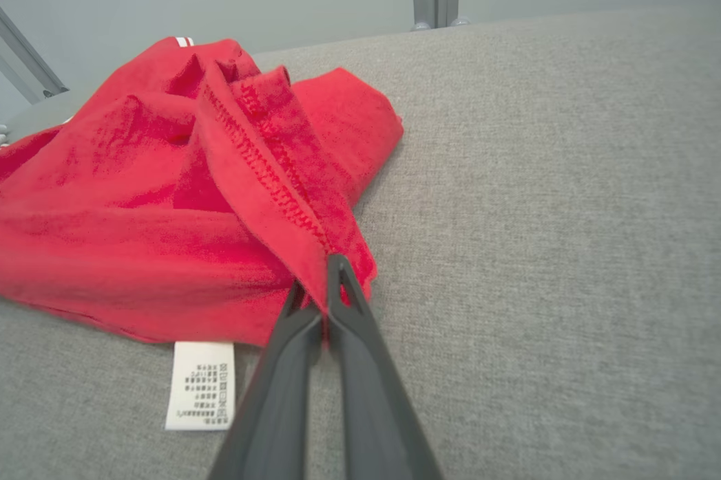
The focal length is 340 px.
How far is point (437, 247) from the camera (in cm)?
14.5
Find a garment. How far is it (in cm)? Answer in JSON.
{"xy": [145, 220], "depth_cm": 16.3}
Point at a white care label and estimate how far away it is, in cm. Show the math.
Location: (204, 371)
Edge pixels: (199, 429), (201, 342)
Size in the image = sqrt((201 - 199)^2 + (429 - 342)^2) = 87 px
Physical size ≈ 3.2 cm
Depth = focal length * physical size / size in the image = 340 * 3.2 / 87 = 12.5 cm
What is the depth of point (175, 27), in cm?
71.6
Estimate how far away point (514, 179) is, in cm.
15.6
